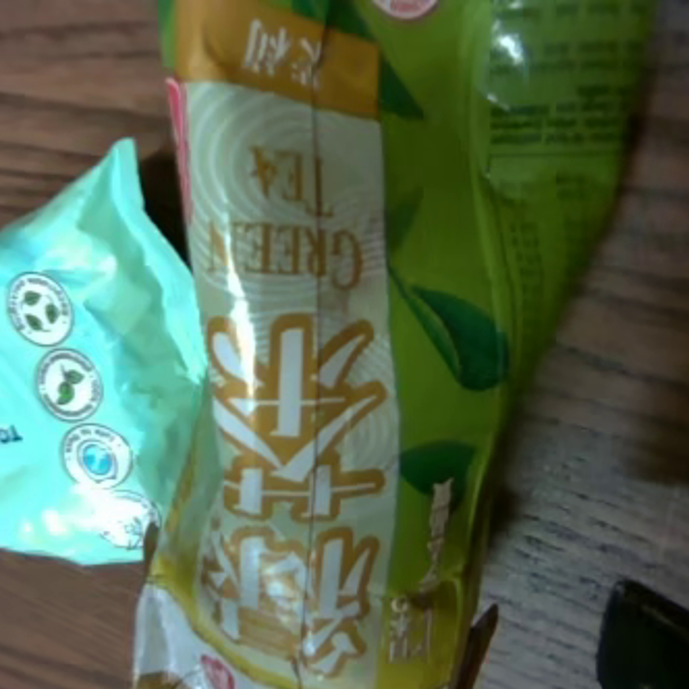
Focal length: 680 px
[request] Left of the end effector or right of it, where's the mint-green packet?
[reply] Left.
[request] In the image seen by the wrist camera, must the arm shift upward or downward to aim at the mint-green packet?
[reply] Up.
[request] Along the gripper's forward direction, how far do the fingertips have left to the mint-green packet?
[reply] 49 mm.
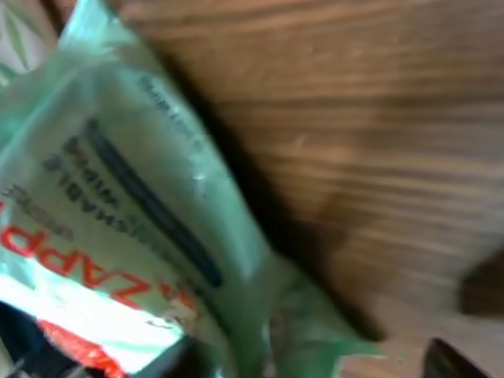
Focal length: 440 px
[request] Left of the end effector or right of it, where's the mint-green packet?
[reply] Left.
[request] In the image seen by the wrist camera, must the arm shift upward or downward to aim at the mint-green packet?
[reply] Up.
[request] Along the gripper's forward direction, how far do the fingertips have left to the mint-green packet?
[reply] 15 mm.
